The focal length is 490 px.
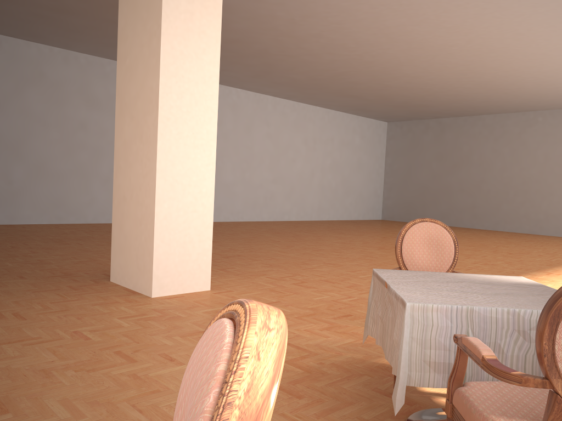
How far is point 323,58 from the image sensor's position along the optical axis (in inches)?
424

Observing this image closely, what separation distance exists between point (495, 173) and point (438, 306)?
16.6m

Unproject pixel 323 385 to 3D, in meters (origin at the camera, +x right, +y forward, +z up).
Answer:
(0.23, 2.68, -0.93)

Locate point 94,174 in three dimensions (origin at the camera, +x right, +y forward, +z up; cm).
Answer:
(-452, 1178, 101)

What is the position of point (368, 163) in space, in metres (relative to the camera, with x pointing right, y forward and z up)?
(3.46, 19.25, 2.09)

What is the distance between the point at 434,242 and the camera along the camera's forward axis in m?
2.99

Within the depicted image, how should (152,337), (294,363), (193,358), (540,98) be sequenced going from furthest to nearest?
(540,98), (152,337), (294,363), (193,358)

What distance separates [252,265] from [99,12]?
17.9ft

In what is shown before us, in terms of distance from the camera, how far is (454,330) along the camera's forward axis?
5.78ft

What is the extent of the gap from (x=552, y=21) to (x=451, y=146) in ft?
33.5

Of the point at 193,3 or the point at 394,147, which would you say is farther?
the point at 394,147

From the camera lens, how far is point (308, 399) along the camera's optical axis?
2.48 metres

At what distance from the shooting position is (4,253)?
6640 millimetres

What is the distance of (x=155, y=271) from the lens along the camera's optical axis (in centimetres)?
452

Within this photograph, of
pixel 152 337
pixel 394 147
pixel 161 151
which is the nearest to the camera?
pixel 152 337

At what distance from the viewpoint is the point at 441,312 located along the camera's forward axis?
176cm

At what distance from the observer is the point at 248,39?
9.69m

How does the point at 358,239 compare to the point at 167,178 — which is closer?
the point at 167,178

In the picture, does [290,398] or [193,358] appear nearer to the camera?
[193,358]

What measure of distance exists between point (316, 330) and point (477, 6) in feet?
20.2

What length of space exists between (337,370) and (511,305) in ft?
4.43

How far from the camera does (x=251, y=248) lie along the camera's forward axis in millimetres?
8583

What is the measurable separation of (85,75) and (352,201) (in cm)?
1067
